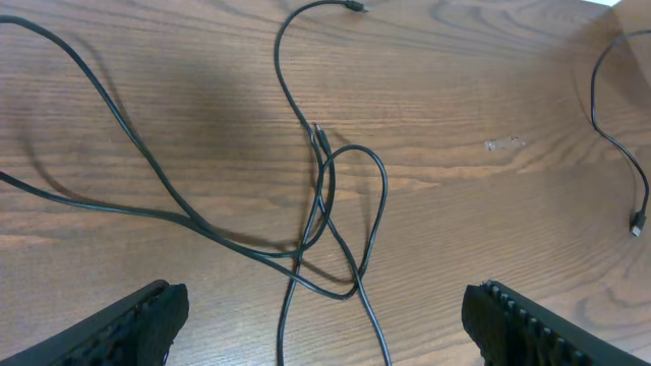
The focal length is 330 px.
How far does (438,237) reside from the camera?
0.376 meters

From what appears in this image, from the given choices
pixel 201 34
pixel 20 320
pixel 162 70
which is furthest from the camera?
pixel 201 34

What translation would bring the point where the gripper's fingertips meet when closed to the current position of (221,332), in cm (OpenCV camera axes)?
(-8.6, 8.8, 17.1)

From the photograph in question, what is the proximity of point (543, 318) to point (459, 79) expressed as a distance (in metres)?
0.458

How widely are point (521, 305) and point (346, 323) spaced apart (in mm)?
251

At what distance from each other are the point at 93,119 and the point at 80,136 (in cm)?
1.8

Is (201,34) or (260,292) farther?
(201,34)

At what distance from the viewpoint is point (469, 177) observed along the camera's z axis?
0.422 metres

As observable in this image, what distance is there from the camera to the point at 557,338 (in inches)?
2.62

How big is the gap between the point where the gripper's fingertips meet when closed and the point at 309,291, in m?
0.219

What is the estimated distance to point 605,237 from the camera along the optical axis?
1.615ft

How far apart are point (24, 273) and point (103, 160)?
97 millimetres

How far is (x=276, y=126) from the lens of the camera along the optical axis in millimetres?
340

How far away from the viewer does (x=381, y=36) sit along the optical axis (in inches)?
17.20

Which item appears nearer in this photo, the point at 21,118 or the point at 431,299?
the point at 21,118

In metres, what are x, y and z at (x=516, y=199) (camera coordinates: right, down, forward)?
(0.253, 0.022, 0.442)

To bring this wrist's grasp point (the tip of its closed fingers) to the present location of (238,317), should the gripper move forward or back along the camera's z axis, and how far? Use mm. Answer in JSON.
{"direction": "forward", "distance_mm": 179}

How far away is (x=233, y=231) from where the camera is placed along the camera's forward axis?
0.963ft

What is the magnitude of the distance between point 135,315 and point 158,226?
0.700 feet

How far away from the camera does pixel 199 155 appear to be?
302 mm

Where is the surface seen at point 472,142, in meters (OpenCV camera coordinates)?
(0.194, -0.054, 0.442)

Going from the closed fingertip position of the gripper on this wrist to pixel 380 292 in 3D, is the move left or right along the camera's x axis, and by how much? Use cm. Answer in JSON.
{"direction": "right", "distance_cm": 5.4}

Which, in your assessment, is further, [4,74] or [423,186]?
[423,186]

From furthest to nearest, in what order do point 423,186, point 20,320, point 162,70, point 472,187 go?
1. point 472,187
2. point 423,186
3. point 162,70
4. point 20,320

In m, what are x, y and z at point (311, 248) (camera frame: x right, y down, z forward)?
(-0.015, 0.062, 0.316)

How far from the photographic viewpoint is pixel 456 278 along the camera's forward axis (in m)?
0.369

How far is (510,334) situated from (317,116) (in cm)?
30.6
